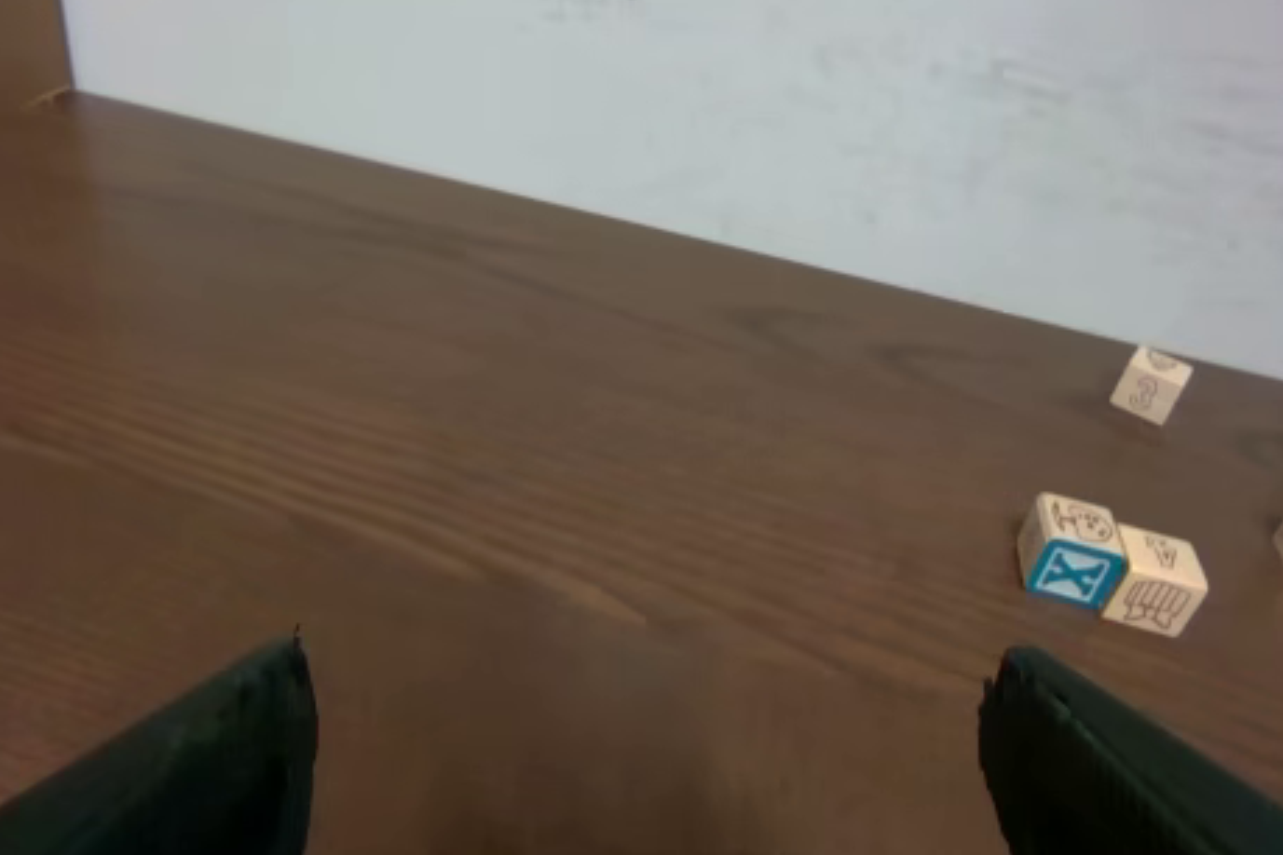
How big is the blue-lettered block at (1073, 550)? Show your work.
Actual size ~ 3.9 cm
Opposite edges: (1060, 596), (1086, 505)
Apparent size = sqrt((1086 - 1060)**2 + (596 - 505)**2) = 95 px
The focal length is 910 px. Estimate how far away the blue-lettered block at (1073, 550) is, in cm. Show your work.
Depth = focal length * actual size / apparent size = 910 * 3.9 / 95 = 37.4 cm
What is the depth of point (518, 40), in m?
0.587
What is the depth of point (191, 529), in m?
0.326
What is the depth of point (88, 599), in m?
0.293
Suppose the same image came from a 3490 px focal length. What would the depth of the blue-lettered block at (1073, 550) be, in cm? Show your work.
Depth = focal length * actual size / apparent size = 3490 * 3.9 / 95 = 143.3 cm
